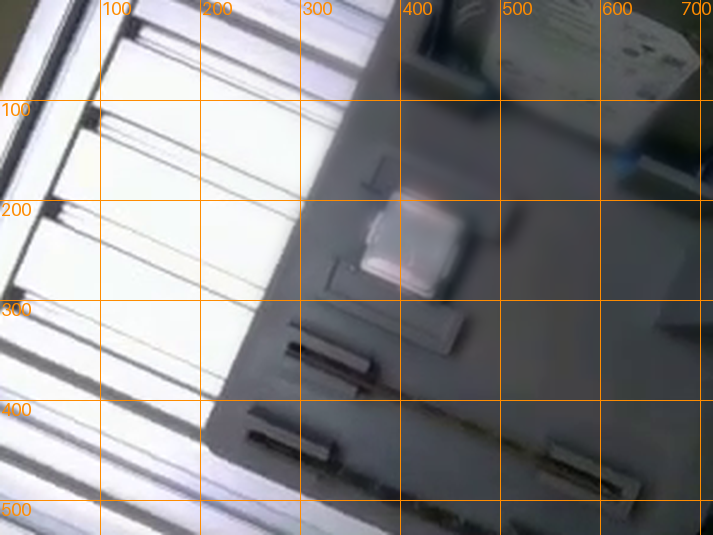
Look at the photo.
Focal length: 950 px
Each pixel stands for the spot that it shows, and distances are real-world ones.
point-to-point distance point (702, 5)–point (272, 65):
191 millimetres.
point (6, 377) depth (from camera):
382 millimetres.
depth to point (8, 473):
379 millimetres.
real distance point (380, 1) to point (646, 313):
161 millimetres.
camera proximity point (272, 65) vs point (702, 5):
Point (702, 5).
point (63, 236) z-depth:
384 millimetres.
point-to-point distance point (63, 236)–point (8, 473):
98 millimetres.
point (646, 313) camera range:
365 millimetres.
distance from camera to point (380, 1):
385 millimetres.
